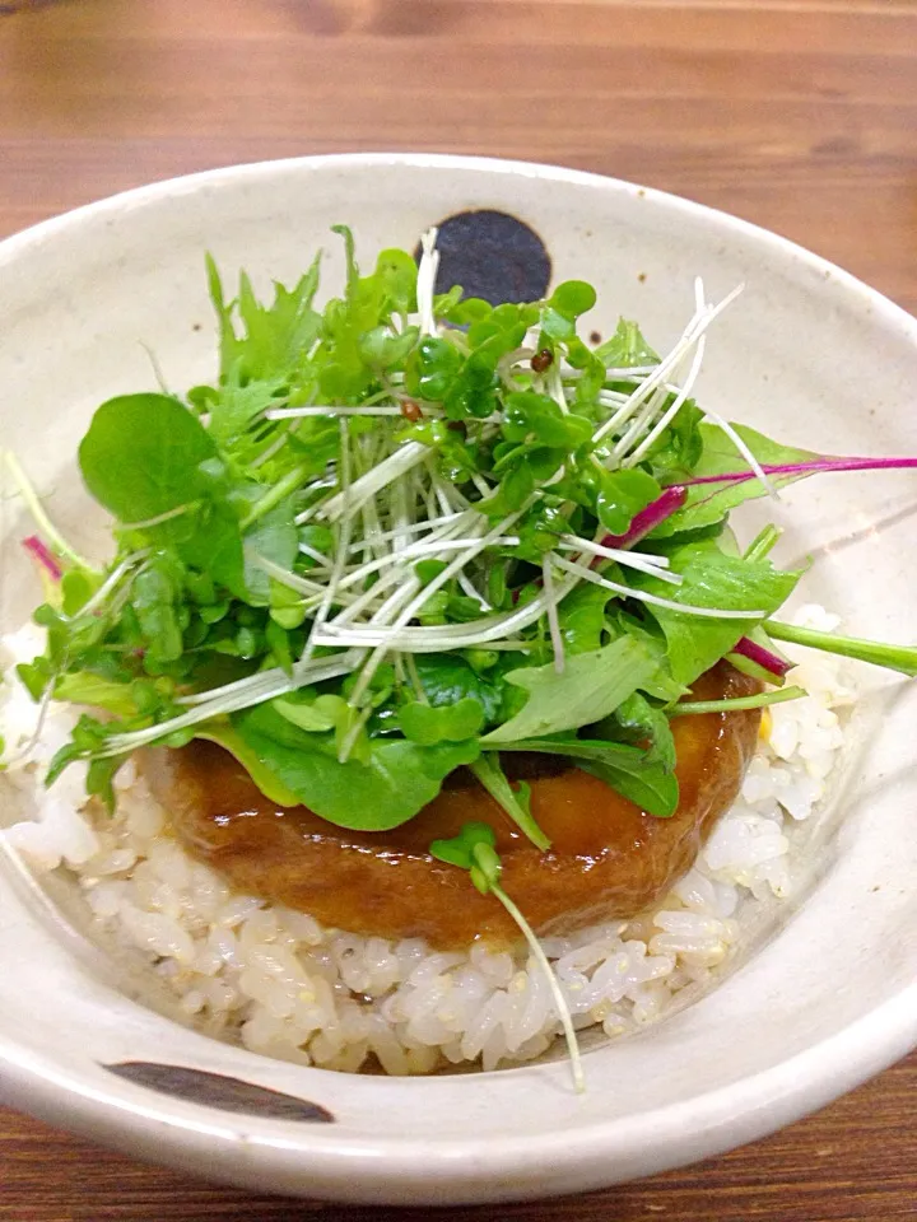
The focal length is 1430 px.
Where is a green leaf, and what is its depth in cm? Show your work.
Position in the image: (350, 779)
Opposite edges: (241, 738), (437, 789)
Size in the image = √((437 - 241)² + (789 - 738)²) = 203 px
Real size ≈ 3.1 cm
Distance = focal length · real size / size in the image = 1430 · 3.1 / 203 = 21.8 cm
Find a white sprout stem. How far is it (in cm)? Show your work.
Position in the image: (454, 630)
Opposite edges: (319, 643), (576, 584)
Size in the image = √((576 - 319)² + (643 - 584)²) = 264 px
Real size ≈ 4.1 cm
Distance = focal length · real size / size in the image = 1430 · 4.1 / 264 = 22.2 cm
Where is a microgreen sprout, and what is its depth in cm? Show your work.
Position in the image: (489, 884)
Opposite edges: (461, 830), (583, 1090)
Size in the image = √((583 - 461)² + (1090 - 830)²) = 287 px
Real size ≈ 4.5 cm
Distance = focal length · real size / size in the image = 1430 · 4.5 / 287 = 22.4 cm
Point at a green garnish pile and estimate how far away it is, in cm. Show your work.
Position in the image: (408, 553)
Opposite edges: (38, 610), (796, 457)
Size in the image = √((796 - 38)² + (610 - 457)²) = 773 px
Real size ≈ 12.2 cm
Distance = focal length · real size / size in the image = 1430 · 12.2 / 773 = 22.6 cm
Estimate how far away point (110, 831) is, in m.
0.258
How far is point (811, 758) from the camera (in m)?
0.268
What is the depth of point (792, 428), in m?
0.297
